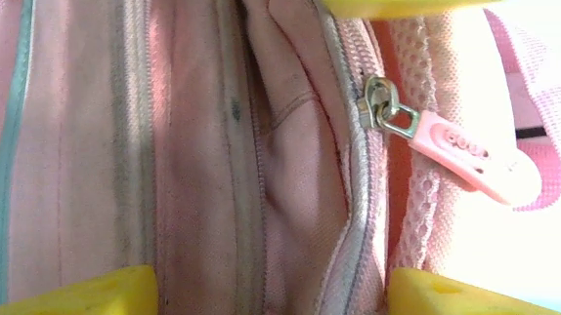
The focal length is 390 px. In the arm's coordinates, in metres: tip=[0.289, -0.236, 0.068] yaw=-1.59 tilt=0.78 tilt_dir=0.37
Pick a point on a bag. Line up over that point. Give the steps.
Bag: pixel (163, 114)
Where the gripper would land: (289, 284)
Gap right in the picture ≈ -0.039 m
Gap up in the picture ≈ 0.050 m
Picture right, in the arm's axes = (cos(yaw), sin(yaw)) = (cos(-1.59), sin(-1.59)) = (-0.019, -1.000)
Picture up, in the arm's axes = (-sin(yaw), cos(yaw)) = (1.000, -0.019)
Move = gap right · picture right + gap up · picture up = -0.039 · (-0.019, -1.000) + 0.050 · (1.000, -0.019) = (0.051, 0.038) m
New position = tip + move = (0.289, -0.236) + (0.051, 0.038) = (0.340, -0.198) m
Length of the move = √(0.051² + 0.038²) = 0.064 m
Already lined up (within 0.02 m)? 0.064 ≥ 0.02, so no
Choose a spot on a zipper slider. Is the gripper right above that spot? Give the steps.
Zipper slider: pixel (435, 137)
Where the gripper would land: (289, 284)
Gap right in the picture ≈ 0.039 m
Gap up in the picture ≈ 0.035 m
Picture right, in the arm's axes = (cos(yaw), sin(yaw)) = (cos(-1.59), sin(-1.59)) = (-0.019, -1.000)
Picture up, in the arm's axes = (-sin(yaw), cos(yaw)) = (1.000, -0.019)
Move = gap right · picture right + gap up · picture up = 0.039 · (-0.019, -1.000) + 0.035 · (1.000, -0.019) = (0.034, -0.040) m
New position = tip + move = (0.289, -0.236) + (0.034, -0.040) = (0.323, -0.276) m
Length of the move = √(0.034² + (-0.040)²) = 0.052 m
Lined up (within 0.02 m)? 0.052 ≥ 0.02, so no
